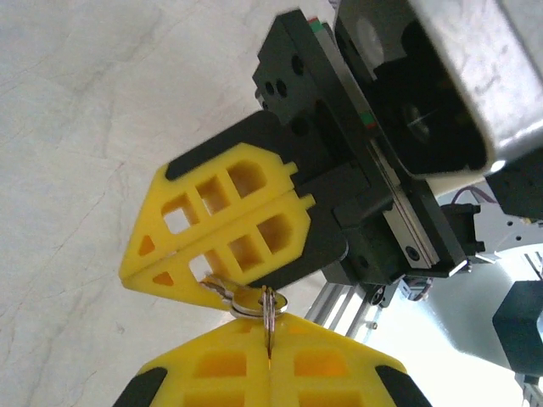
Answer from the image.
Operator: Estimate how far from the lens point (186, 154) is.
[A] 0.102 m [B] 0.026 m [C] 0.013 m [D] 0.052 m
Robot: A
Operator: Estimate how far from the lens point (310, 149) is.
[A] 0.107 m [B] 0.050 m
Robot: A
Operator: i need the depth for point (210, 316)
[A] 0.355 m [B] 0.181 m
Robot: A
